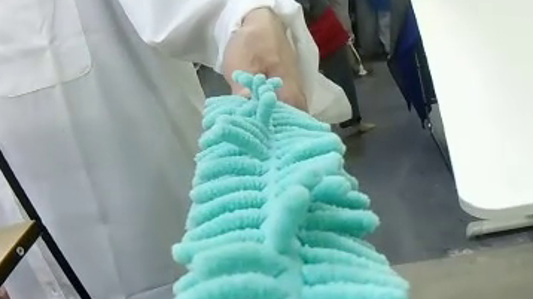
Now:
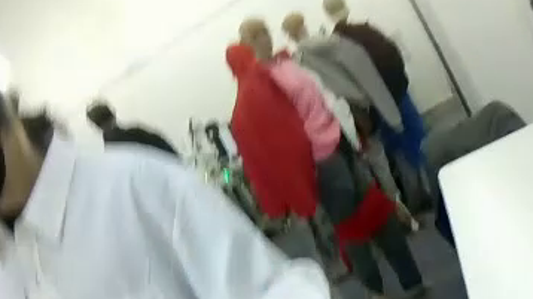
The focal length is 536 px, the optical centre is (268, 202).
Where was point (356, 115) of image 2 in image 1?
out of view
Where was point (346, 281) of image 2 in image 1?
hidden
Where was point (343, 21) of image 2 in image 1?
out of view
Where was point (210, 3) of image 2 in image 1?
out of view
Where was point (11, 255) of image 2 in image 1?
out of view
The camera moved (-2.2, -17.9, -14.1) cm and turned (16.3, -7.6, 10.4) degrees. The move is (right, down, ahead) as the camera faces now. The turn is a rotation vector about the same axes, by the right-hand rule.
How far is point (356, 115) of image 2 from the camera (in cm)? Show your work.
Match in image 1: out of view, so can't triangulate
Depth by eye ≈ 316.3 cm
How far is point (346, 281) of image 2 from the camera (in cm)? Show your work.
Match in image 1: hidden, so can't triangulate
Depth by eye ≈ 322.1 cm
